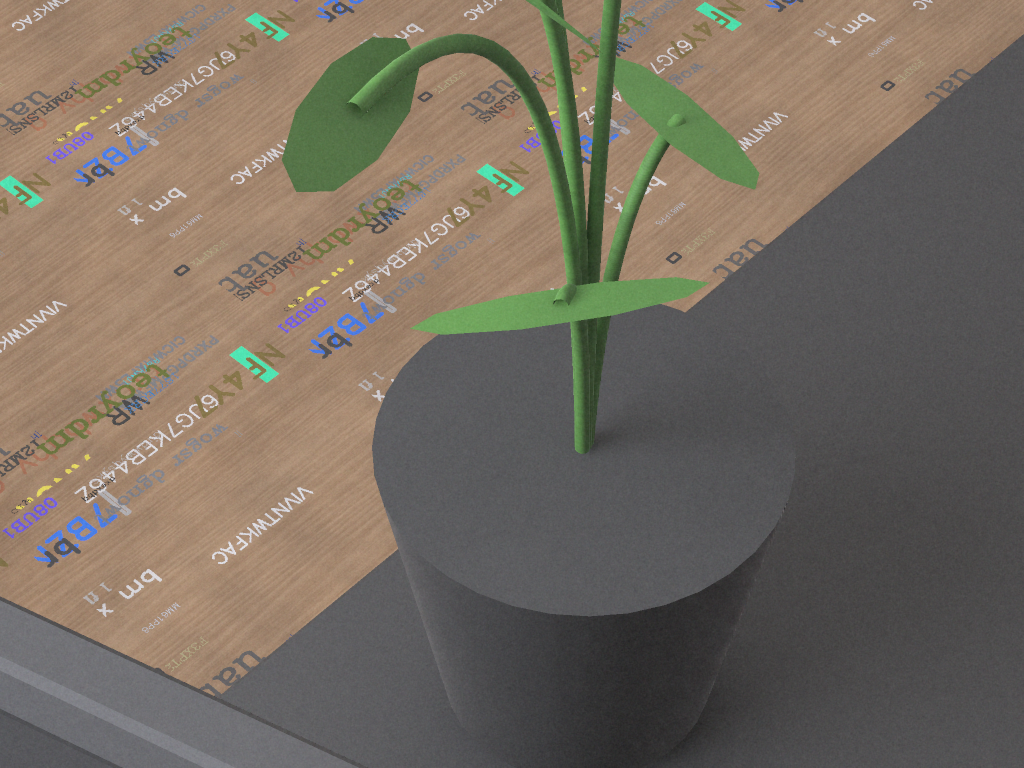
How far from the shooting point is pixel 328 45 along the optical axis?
2.097 m

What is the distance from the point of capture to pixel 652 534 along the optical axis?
0.715 m

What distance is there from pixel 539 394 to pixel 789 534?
0.134 metres

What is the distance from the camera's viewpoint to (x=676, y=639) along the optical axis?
0.722 meters

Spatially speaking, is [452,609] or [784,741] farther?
[784,741]

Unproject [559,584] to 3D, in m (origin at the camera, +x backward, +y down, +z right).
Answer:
(-0.704, 0.052, 0.012)

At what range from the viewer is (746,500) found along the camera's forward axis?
722mm

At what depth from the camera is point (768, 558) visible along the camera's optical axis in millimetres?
840

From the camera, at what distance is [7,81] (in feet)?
6.793

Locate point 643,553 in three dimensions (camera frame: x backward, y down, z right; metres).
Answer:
(-0.711, 0.045, 0.035)

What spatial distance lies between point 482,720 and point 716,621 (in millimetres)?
84

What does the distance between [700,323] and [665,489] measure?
0.062 m

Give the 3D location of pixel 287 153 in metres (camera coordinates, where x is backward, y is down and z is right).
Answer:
(-0.504, -0.043, -0.042)

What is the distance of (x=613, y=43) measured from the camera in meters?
0.618

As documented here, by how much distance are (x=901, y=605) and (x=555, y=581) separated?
0.541 ft

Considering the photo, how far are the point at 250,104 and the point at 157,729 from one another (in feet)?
5.902

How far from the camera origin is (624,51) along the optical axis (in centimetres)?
209.3

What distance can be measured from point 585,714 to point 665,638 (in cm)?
4.3

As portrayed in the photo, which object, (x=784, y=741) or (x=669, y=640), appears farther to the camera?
(x=784, y=741)

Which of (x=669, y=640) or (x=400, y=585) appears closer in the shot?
(x=669, y=640)

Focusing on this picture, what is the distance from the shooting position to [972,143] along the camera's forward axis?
3.161 feet
